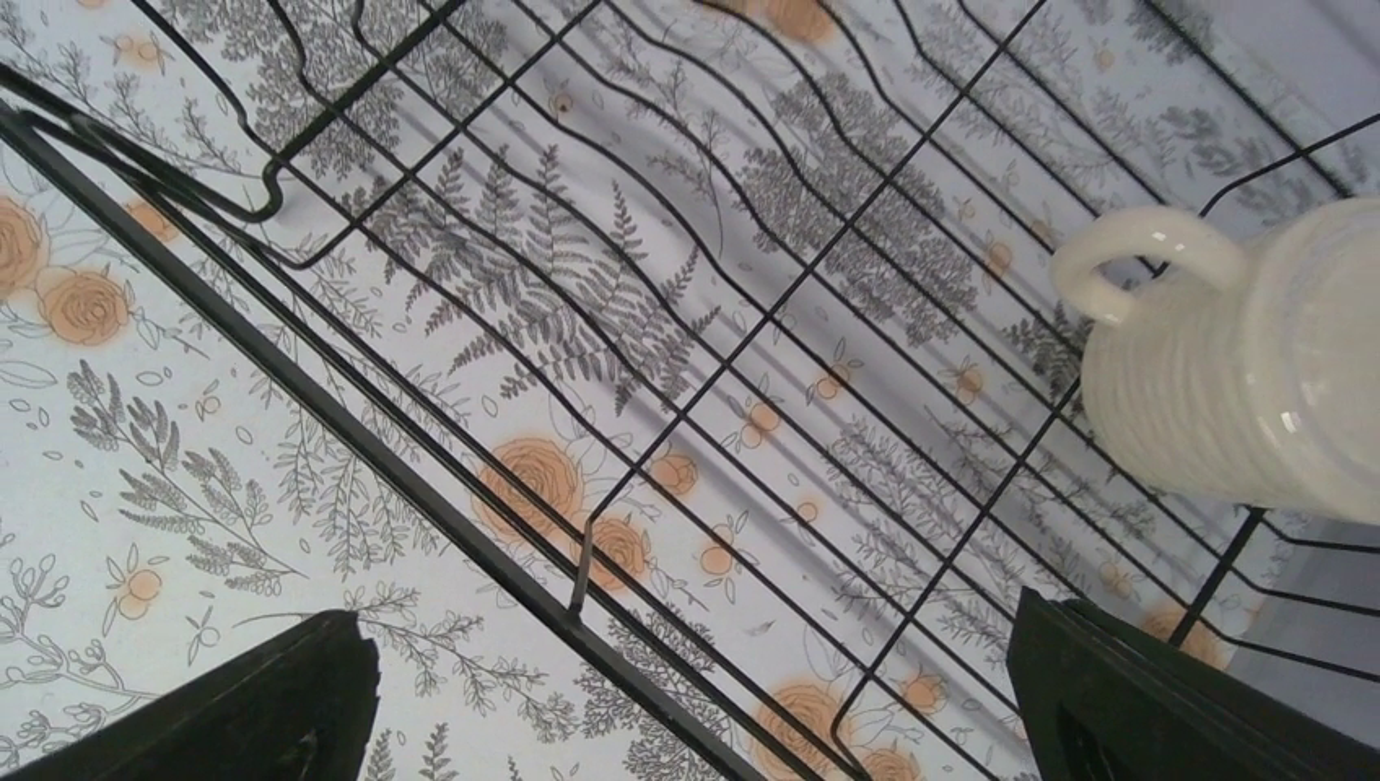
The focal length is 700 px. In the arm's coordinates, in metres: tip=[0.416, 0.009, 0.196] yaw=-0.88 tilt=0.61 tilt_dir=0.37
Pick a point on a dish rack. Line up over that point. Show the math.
Dish rack: pixel (160, 186)
Where the gripper would land: (613, 546)
Error right in the picture: about -0.171 m
Error up in the picture: about 0.135 m
Picture right, in the arm's axes = (cos(yaw), sin(yaw)) = (cos(-0.88), sin(-0.88)) = (0.637, -0.771)
Picture up, in the arm's axes = (-sin(yaw), cos(yaw)) = (0.771, 0.637)
Move = error right * picture right + error up * picture up = -0.171 * (0.637, -0.771) + 0.135 * (0.771, 0.637) = (-0.005, 0.218) m
New position = tip + move = (0.416, 0.009) + (-0.005, 0.218) = (0.411, 0.227) m
Length of the move = sqrt((-0.005)^2 + 0.218^2) = 0.218 m
Lined up already (within 0.02 m)? 0.218 >= 0.02, so no
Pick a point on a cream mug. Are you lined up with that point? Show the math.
Cream mug: pixel (1234, 350)
Where the gripper would land: (613, 546)
Error right in the picture: about 0.180 m
Error up in the picture: about 0.063 m
Picture right, in the arm's axes = (cos(yaw), sin(yaw)) = (cos(-0.88), sin(-0.88)) = (0.637, -0.771)
Picture up, in the arm's axes = (-sin(yaw), cos(yaw)) = (0.771, 0.637)
Move = error right * picture right + error up * picture up = 0.180 * (0.637, -0.771) + 0.063 * (0.771, 0.637) = (0.163, -0.099) m
New position = tip + move = (0.416, 0.009) + (0.163, -0.099) = (0.579, -0.090) m
Length of the move = sqrt(0.163^2 + (-0.099)^2) = 0.191 m
Lined up (within 0.02 m)? 0.191 >= 0.02, so no
